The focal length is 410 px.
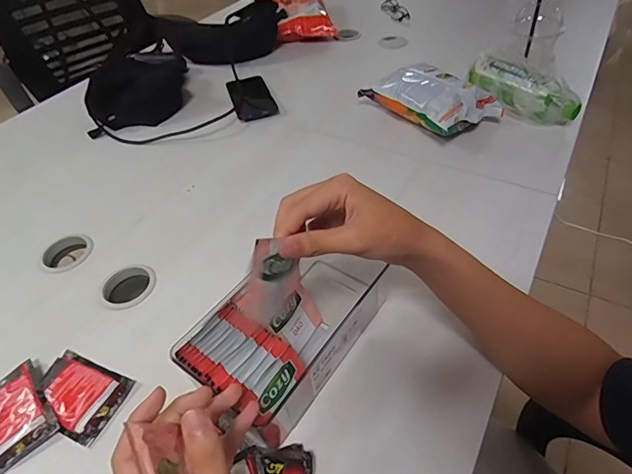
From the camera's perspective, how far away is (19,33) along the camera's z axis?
1232 mm

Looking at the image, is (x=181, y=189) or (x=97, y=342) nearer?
(x=97, y=342)

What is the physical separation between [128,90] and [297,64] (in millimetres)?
344

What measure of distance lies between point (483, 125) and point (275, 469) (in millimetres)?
600

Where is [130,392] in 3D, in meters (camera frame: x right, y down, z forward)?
(-0.189, 0.159, 0.432)

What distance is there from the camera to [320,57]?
91.4cm

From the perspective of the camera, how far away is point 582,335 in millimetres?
370

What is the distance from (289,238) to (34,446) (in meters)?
0.32

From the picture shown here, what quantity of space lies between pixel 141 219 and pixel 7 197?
0.896 ft

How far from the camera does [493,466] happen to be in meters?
0.50

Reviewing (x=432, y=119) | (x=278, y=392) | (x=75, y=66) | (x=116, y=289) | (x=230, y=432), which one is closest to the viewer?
(x=230, y=432)

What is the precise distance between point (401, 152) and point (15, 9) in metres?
1.22

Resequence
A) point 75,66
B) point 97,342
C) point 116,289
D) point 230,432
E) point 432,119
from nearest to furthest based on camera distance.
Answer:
point 230,432 < point 97,342 < point 116,289 < point 432,119 < point 75,66

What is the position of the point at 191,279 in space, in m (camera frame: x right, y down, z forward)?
(-0.157, 0.053, 0.528)

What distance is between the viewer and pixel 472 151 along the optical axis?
2.195 ft

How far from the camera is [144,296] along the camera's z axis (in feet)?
1.71

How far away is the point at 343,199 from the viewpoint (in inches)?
13.10

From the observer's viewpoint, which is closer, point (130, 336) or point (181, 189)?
point (130, 336)

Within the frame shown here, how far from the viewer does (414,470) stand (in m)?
0.35

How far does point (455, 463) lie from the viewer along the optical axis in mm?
352

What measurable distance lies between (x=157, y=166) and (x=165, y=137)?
3.31 inches

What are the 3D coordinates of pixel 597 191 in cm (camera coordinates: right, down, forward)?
(104.5, -17.0, 146.6)

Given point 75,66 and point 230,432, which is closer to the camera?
point 230,432
